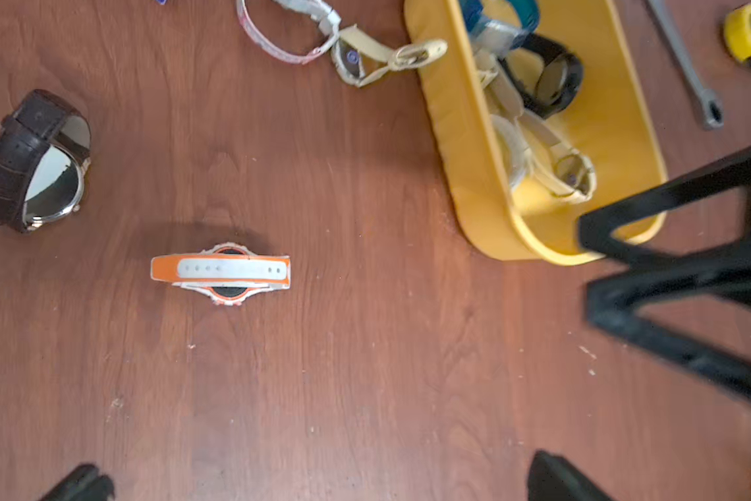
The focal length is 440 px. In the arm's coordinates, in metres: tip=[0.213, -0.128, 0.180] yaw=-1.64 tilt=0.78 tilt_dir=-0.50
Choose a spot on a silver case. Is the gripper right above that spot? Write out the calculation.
Silver case: at (33, 161)
Where the gripper would land: (210, 380)
Error right in the picture: about -0.088 m
Error up in the picture: about 0.093 m
Picture right, in the arm's axes = (cos(yaw), sin(yaw)) = (cos(-1.64), sin(-1.64)) = (-0.069, -0.998)
Picture up, in the arm's axes = (-sin(yaw), cos(yaw)) = (0.998, -0.069)
Move = error right * picture right + error up * picture up = -0.088 * (-0.069, -0.998) + 0.093 * (0.998, -0.069) = (0.099, 0.081) m
Goal = tip + move = (0.213, -0.128) + (0.099, 0.081) = (0.312, -0.047) m
Length of the move = sqrt(0.099^2 + 0.081^2) = 0.128 m
Lined up (within 0.02 m)? 0.128 >= 0.02, so no
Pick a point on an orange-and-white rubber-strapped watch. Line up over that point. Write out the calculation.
Orange-and-white rubber-strapped watch: at (222, 271)
Where the gripper would land: (210, 380)
Error right in the picture: about -0.002 m
Error up in the picture: about 0.054 m
Picture right, in the arm's axes = (cos(yaw), sin(yaw)) = (cos(-1.64), sin(-1.64)) = (-0.069, -0.998)
Picture up, in the arm's axes = (-sin(yaw), cos(yaw)) = (0.998, -0.069)
Move = error right * picture right + error up * picture up = -0.002 * (-0.069, -0.998) + 0.054 * (0.998, -0.069) = (0.054, -0.002) m
Goal = tip + move = (0.213, -0.128) + (0.054, -0.002) = (0.267, -0.130) m
Length of the move = sqrt(0.054^2 + (-0.002)^2) = 0.054 m
Lined up to begin with (within 0.02 m)? 0.054 >= 0.02, so no
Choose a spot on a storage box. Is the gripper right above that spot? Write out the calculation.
Storage box: at (454, 158)
Where the gripper would land: (210, 380)
Error right in the picture: about 0.160 m
Error up in the picture: about 0.137 m
Picture right, in the arm's axes = (cos(yaw), sin(yaw)) = (cos(-1.64), sin(-1.64)) = (-0.069, -0.998)
Picture up, in the arm's axes = (-sin(yaw), cos(yaw)) = (0.998, -0.069)
Move = error right * picture right + error up * picture up = 0.160 * (-0.069, -0.998) + 0.137 * (0.998, -0.069) = (0.126, -0.169) m
Goal = tip + move = (0.213, -0.128) + (0.126, -0.169) = (0.339, -0.297) m
Length of the move = sqrt(0.126^2 + (-0.169)^2) = 0.211 m
Lined up (within 0.02 m)? 0.211 >= 0.02, so no
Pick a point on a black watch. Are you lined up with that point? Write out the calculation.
Black watch: at (547, 76)
Where the gripper would land: (210, 380)
Error right in the picture: about 0.263 m
Error up in the picture: about 0.220 m
Picture right, in the arm's axes = (cos(yaw), sin(yaw)) = (cos(-1.64), sin(-1.64)) = (-0.069, -0.998)
Picture up, in the arm's axes = (-sin(yaw), cos(yaw)) = (0.998, -0.069)
Move = error right * picture right + error up * picture up = 0.263 * (-0.069, -0.998) + 0.220 * (0.998, -0.069) = (0.201, -0.278) m
Goal = tip + move = (0.213, -0.128) + (0.201, -0.278) = (0.414, -0.406) m
Length of the move = sqrt(0.201^2 + (-0.278)^2) = 0.343 m
Lined up (within 0.02 m)? 0.343 >= 0.02, so no
